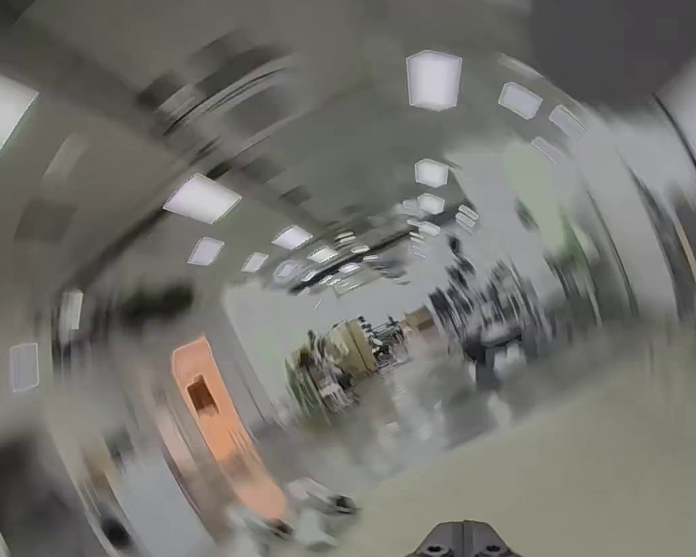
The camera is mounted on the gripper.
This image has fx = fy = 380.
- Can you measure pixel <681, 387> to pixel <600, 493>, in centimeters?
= 59.7
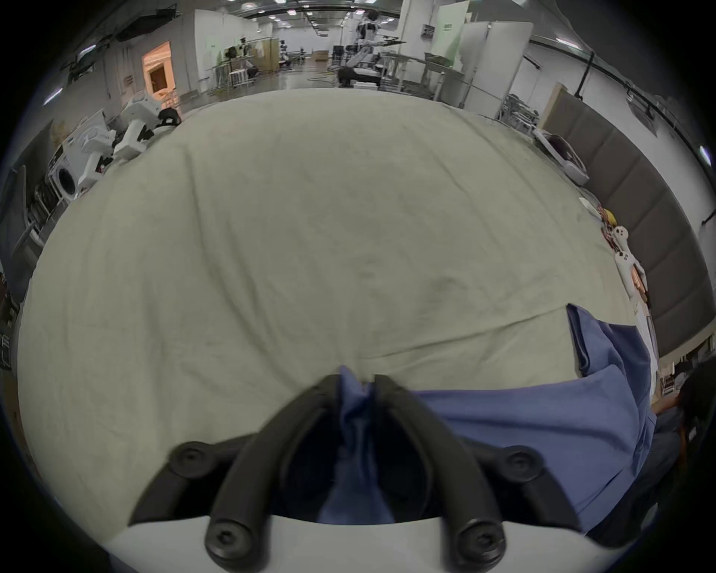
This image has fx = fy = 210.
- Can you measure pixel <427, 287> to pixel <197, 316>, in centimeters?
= 14.9
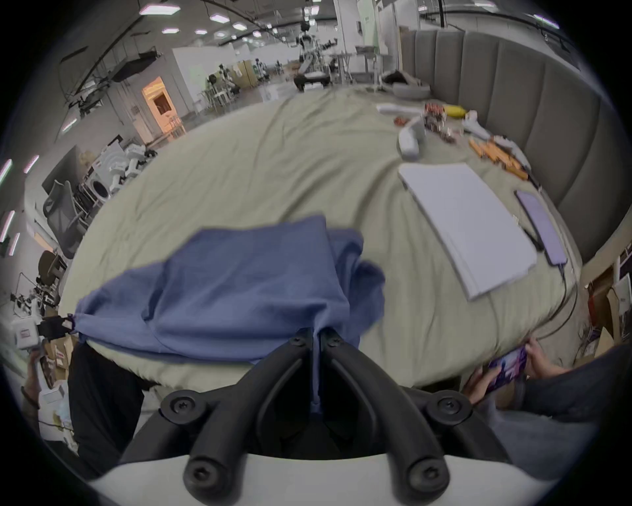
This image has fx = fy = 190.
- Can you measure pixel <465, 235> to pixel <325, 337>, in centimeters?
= 20.3
